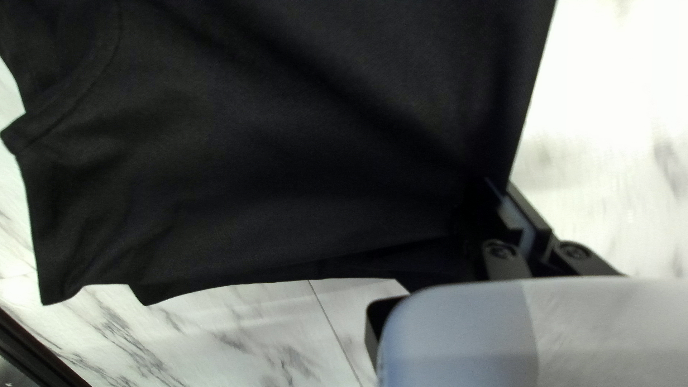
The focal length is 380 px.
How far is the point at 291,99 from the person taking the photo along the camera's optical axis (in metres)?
0.175

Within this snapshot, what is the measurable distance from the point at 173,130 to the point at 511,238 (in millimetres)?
159

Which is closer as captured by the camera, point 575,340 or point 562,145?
point 575,340

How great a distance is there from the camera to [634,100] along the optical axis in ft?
0.599

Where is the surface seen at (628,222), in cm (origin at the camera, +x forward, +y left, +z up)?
(22.4, -17.6, -1.6)

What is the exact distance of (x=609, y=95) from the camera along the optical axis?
0.182m

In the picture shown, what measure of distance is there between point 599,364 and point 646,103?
17.7cm

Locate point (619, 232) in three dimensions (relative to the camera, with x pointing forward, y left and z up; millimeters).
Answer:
(229, -174, -22)

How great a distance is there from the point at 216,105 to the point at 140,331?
25.0 cm

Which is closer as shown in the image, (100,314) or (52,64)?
(52,64)

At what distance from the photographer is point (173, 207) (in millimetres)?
210

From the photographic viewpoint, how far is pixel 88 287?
303mm

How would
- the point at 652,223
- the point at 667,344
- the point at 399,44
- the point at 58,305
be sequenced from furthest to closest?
the point at 58,305
the point at 652,223
the point at 399,44
the point at 667,344

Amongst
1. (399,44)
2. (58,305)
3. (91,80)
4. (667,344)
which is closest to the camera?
(667,344)

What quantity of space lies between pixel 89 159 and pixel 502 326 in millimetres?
211

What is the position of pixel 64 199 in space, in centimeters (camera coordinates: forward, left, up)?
(21.1, 15.0, -0.2)

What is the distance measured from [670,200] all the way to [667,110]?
6.0 cm

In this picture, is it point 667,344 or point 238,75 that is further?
point 238,75

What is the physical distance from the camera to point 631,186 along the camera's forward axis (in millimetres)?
209

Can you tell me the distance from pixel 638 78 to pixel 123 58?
241mm

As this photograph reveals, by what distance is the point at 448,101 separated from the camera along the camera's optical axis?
16.8cm

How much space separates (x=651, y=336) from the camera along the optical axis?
0.220 feet

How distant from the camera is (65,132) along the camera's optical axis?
0.631 feet
